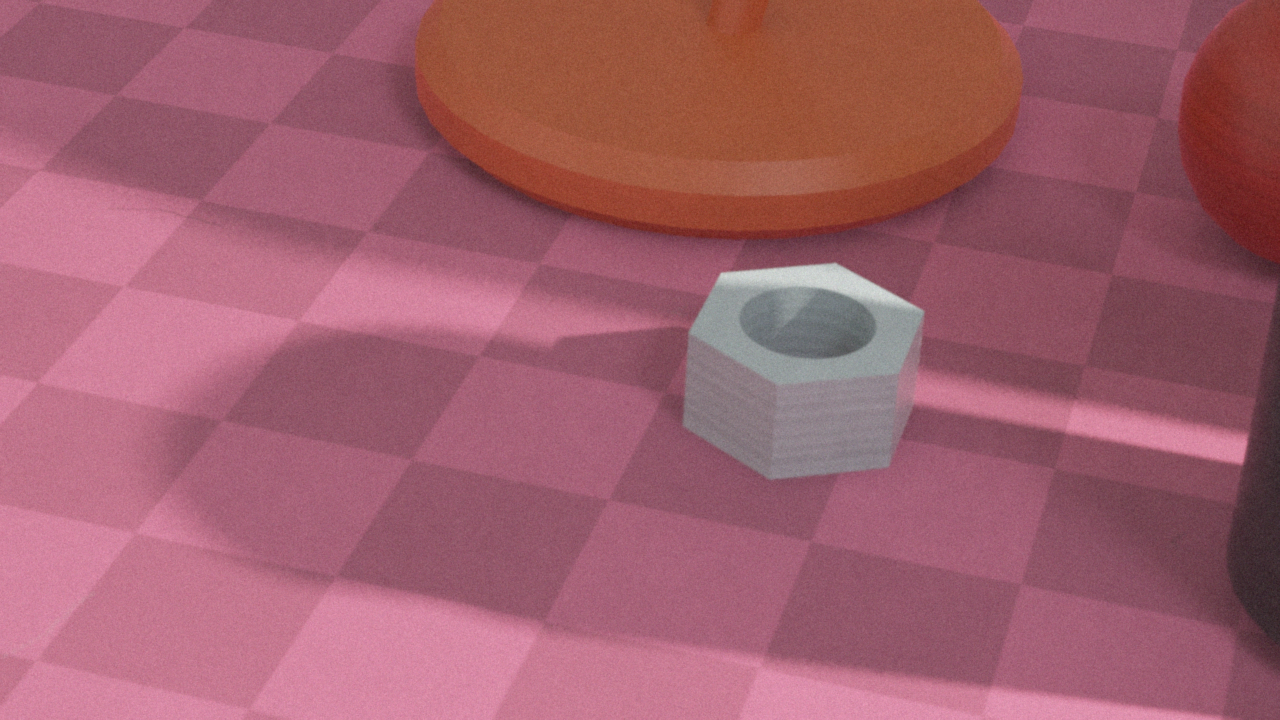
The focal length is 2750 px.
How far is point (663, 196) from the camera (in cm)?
55.1
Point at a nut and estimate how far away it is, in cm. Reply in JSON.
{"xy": [802, 396], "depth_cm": 48.1}
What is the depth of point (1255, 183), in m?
0.534
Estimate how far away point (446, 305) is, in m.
0.535
